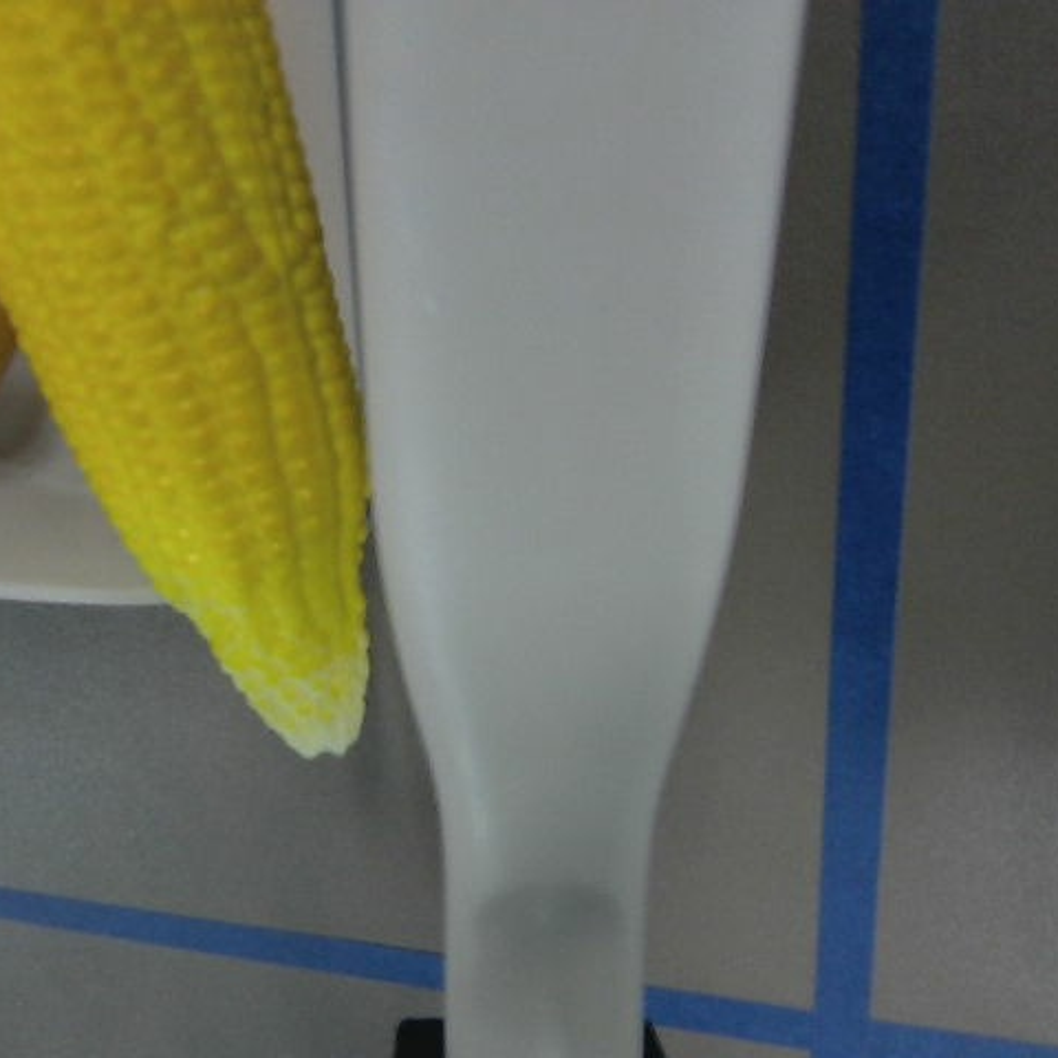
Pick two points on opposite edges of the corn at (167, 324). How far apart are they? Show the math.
True span ≈ 4.1 cm
Edge pixels: (45, 395), (320, 236)
Apparent span = √((320 − 45)² + (395 − 236)²) = 318 px
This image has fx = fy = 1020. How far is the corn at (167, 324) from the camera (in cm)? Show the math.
Distance = focal length × true span / apparent span = 1020 × 4.1 / 318 = 13.2 cm
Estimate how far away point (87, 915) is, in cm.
25.6
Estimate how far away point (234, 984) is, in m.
0.248
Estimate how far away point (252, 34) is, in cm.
11.5
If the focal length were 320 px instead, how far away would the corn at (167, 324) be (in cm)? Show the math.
Distance = focal length × true span / apparent span = 320 × 4.1 / 318 = 4.1 cm
